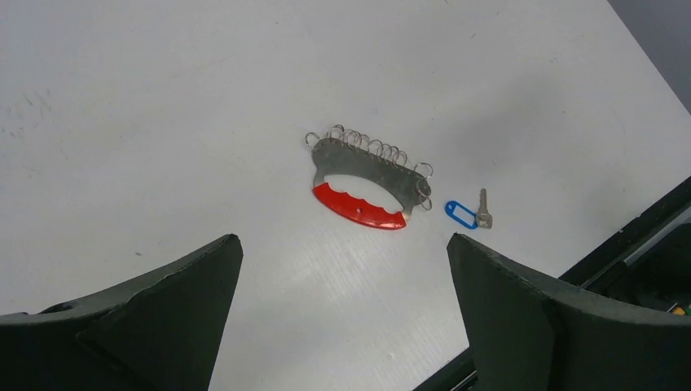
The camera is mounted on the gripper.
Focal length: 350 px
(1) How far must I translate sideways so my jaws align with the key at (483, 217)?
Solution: Maybe 0.17 meters right.
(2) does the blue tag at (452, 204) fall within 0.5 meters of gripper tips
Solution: yep
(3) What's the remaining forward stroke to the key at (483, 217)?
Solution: 0.19 meters forward.
